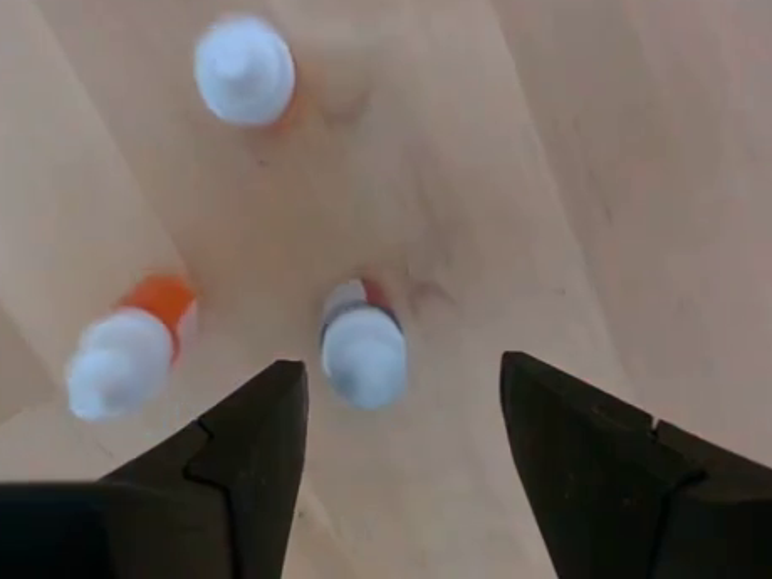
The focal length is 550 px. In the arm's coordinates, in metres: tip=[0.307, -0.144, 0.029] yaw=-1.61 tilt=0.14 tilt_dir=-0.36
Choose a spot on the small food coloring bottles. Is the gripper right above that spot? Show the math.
Small food coloring bottles: pixel (363, 353)
Where the gripper would land: (406, 371)
Offset right in the picture ~ -0.008 m
Offset up in the picture ~ 0.007 m
Picture right, in the arm's axes = (cos(yaw), sin(yaw)) = (cos(-1.61), sin(-1.61)) = (-0.039, -0.999)
Picture up, in the arm's axes = (-sin(yaw), cos(yaw)) = (0.999, -0.039)
Move = offset right * picture right + offset up * picture up = -0.008 * (-0.039, -0.999) + 0.007 * (0.999, -0.039) = (0.007, 0.008) m
New position = tip + move = (0.307, -0.144) + (0.007, 0.008) = (0.314, -0.136) m
Length of the move = sqrt(0.007**2 + 0.008**2) = 0.011 m
Lined up (within 0.02 m)? 0.011 < 0.02, so yes
